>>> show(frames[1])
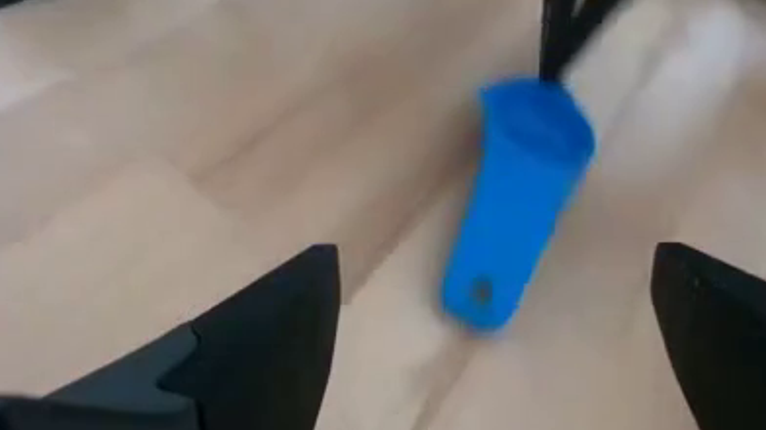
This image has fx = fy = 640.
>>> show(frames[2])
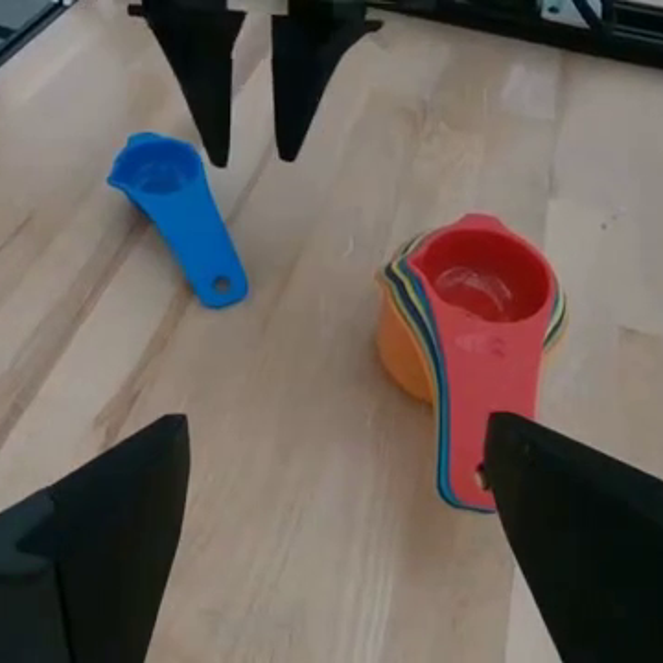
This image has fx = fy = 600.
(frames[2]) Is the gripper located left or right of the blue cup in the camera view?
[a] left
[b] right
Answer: [b] right
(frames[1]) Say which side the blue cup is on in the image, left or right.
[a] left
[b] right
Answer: [b] right
